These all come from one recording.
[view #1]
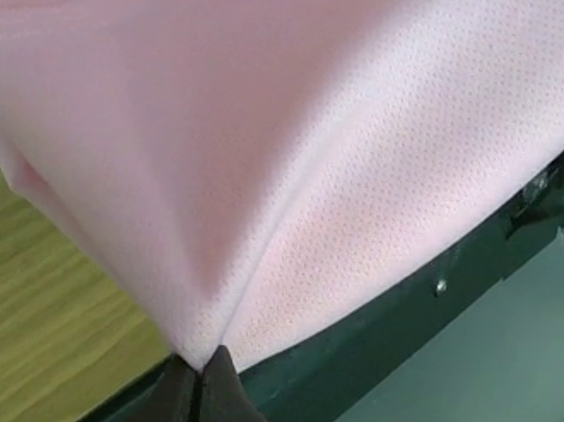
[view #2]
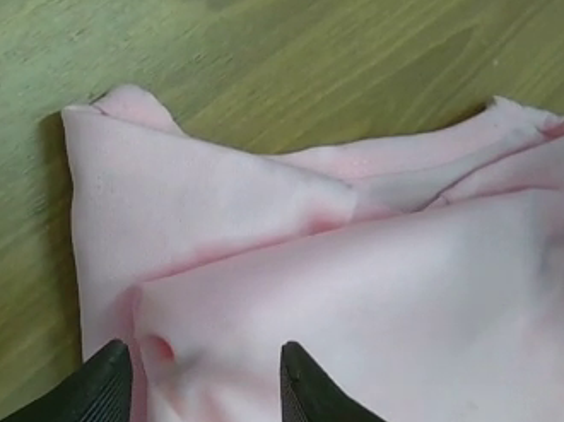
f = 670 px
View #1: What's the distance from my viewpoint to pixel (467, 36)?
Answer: 15.3 centimetres
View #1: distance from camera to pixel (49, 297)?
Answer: 25.6 centimetres
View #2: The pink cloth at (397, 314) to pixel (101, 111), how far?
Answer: 12.1 centimetres
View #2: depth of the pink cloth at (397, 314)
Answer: 23.6 centimetres
